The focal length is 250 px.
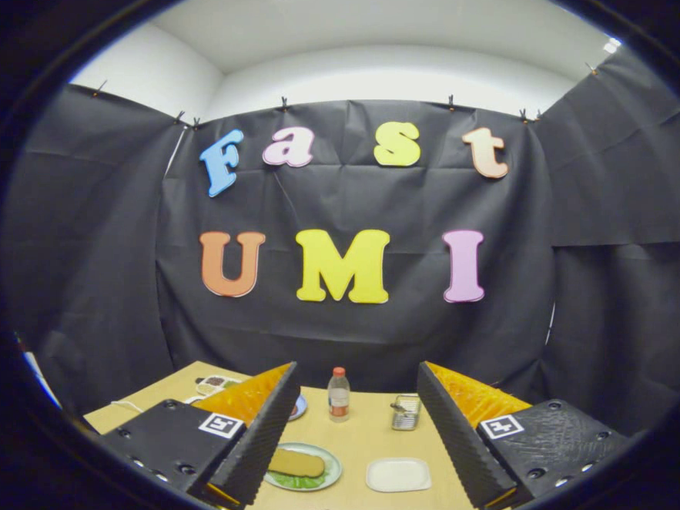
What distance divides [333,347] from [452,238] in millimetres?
667

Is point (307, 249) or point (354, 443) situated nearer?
point (354, 443)

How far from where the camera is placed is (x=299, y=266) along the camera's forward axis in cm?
96.2

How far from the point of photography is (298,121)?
3.290 ft

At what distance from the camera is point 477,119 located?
85.3cm

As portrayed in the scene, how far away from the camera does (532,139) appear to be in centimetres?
75.8

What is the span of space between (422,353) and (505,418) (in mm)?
930

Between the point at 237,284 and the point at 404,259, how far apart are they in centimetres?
69.0

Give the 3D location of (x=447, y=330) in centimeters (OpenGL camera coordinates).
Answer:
(40.6, -33.4, -85.2)

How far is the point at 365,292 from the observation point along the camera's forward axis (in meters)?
0.92

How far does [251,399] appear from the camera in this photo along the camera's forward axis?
9.3 centimetres

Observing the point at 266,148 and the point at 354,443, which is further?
the point at 266,148

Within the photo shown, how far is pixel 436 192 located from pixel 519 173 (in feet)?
1.32

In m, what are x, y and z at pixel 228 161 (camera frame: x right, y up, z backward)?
(-0.544, 0.507, -1.018)

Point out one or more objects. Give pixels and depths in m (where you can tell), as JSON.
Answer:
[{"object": "small metal toaster", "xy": [405, 411], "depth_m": 0.531}, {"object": "small clear bottle", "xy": [340, 396]}, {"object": "small white tray", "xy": [397, 475]}, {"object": "round plate", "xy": [328, 478]}, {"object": "light wooden table", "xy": [359, 438], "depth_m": 0.494}, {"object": "white cord", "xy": [127, 403]}]

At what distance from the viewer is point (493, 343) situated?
31.71 inches

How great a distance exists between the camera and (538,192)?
75.7cm
